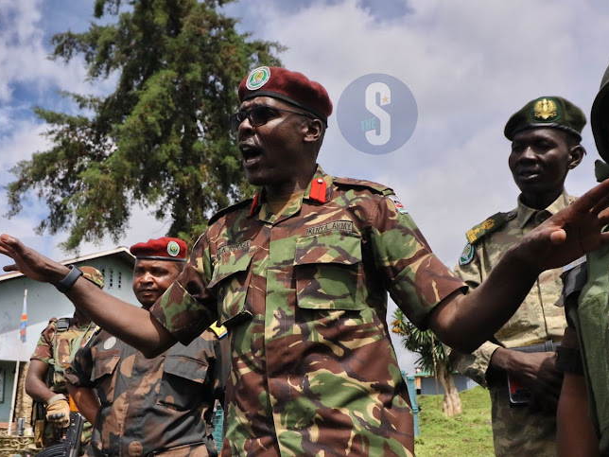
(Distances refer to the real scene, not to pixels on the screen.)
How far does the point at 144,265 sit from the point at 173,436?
127 cm

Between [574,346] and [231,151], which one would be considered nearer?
[574,346]

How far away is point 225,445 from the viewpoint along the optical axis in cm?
221

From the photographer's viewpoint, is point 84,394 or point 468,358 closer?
point 468,358

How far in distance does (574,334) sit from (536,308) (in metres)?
1.01

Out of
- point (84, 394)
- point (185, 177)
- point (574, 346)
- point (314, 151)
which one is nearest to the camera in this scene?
point (574, 346)

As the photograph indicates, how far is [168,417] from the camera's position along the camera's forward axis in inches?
157

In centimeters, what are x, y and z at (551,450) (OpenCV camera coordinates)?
(107, 96, 286)

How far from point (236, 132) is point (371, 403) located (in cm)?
115

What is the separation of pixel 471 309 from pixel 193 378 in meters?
2.56

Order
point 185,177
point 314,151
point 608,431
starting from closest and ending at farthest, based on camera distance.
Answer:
point 608,431 → point 314,151 → point 185,177

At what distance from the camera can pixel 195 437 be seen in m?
4.06

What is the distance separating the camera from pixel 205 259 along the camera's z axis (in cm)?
260

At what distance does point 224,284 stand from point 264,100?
27.7 inches

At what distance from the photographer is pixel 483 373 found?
3036 mm

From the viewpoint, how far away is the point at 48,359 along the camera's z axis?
743 centimetres

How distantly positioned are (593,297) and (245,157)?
1.31m

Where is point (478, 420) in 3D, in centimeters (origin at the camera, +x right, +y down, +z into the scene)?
(591, 654, 2255)

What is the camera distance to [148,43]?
20783mm

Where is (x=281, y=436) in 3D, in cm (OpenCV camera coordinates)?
(-7, 64, 202)

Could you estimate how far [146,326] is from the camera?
2.52m

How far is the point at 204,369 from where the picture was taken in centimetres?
417
